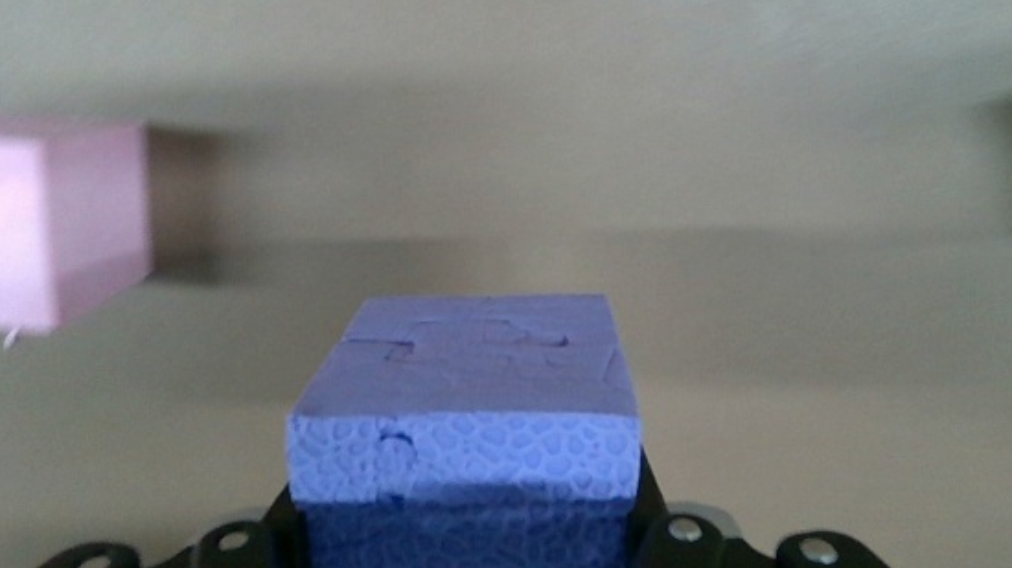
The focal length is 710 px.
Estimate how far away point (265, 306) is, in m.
0.29
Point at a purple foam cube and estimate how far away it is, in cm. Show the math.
Location: (462, 440)
Edge pixels: (289, 466), (639, 466)
Apparent span = 639 - 289 = 350 px
Real span ≈ 5.9 cm
Distance from the camera = focal length × real span / apparent span = 710 × 5.9 / 350 = 12.0 cm
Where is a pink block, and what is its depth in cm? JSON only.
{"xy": [41, 204], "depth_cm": 22.3}
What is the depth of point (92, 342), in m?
0.30
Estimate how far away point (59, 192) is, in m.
0.23
